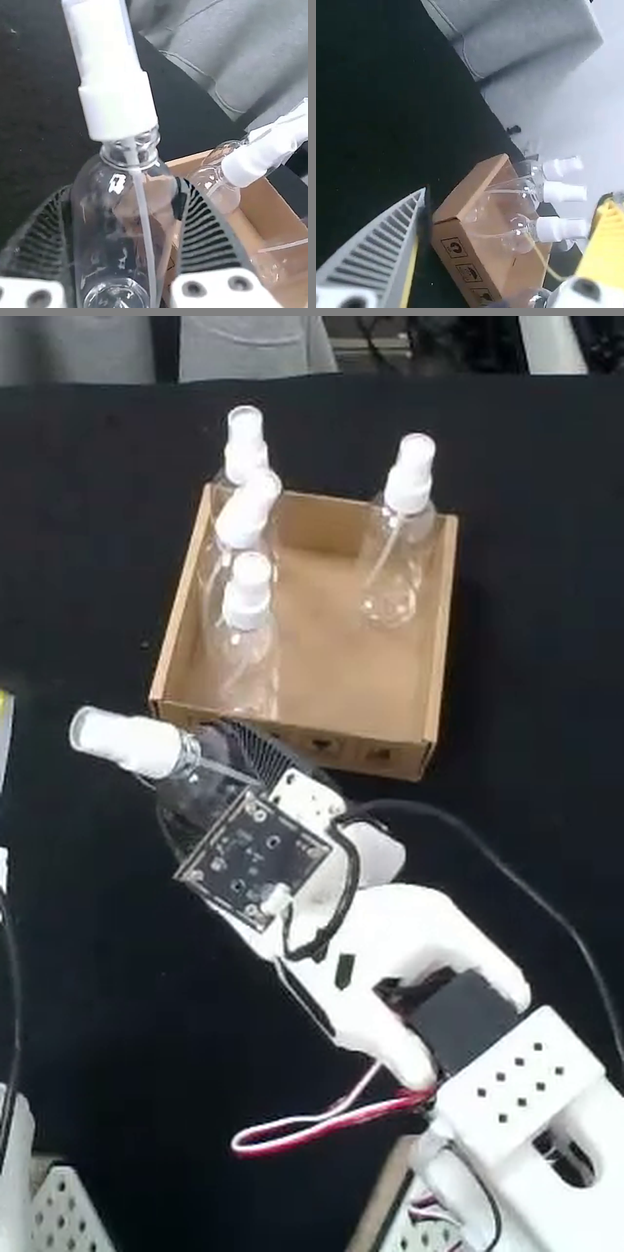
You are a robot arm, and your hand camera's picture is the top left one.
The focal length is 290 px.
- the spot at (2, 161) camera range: 0.244 m
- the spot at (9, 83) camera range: 0.304 m
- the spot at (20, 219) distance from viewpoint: 0.220 m
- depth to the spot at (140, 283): 0.124 m
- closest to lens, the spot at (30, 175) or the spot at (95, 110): the spot at (95, 110)
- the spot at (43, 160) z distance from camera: 0.263 m
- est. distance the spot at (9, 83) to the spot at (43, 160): 0.105 m
